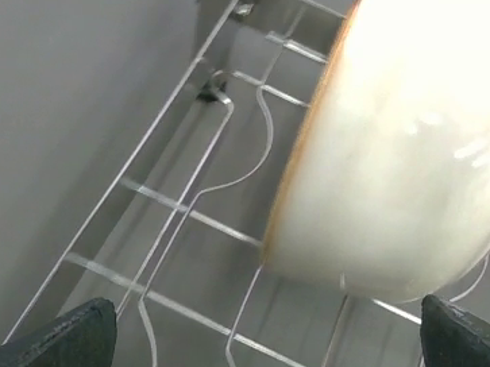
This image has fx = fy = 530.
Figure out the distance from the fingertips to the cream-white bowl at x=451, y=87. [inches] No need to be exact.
3 in
